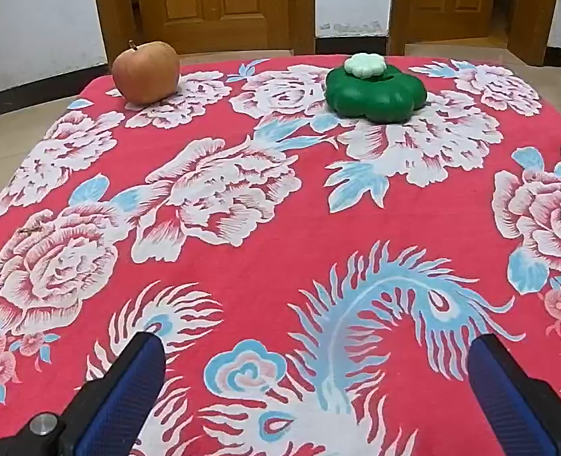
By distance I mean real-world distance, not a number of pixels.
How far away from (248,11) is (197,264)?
1.97m

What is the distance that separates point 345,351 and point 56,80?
209.1cm

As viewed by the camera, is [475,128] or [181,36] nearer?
[475,128]

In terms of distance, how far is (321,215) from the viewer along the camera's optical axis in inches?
10.28

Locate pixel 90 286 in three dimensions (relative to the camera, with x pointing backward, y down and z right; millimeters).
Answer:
(-228, 35, -115)

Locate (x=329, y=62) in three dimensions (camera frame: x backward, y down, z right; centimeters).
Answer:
(-45.7, -19.5, 5.5)

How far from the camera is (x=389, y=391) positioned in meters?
0.17

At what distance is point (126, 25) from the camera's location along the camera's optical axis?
1721mm

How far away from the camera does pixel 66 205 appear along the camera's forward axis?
28.7cm

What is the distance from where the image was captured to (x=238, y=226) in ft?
0.85

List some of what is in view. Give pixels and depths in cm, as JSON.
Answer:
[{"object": "red floral cloth", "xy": [258, 250], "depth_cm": 24.2}, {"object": "apple", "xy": [144, 71], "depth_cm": 36.8}, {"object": "green flower-shaped lidded box", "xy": [375, 91], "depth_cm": 33.6}]

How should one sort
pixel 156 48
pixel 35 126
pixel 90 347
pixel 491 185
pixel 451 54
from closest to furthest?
pixel 90 347 → pixel 491 185 → pixel 156 48 → pixel 35 126 → pixel 451 54

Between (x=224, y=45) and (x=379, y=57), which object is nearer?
(x=379, y=57)

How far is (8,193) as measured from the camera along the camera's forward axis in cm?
30.8

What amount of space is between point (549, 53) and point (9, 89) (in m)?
2.99

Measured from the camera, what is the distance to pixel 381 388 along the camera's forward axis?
174 millimetres

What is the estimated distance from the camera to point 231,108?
0.38 metres

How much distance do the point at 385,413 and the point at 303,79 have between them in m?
0.35
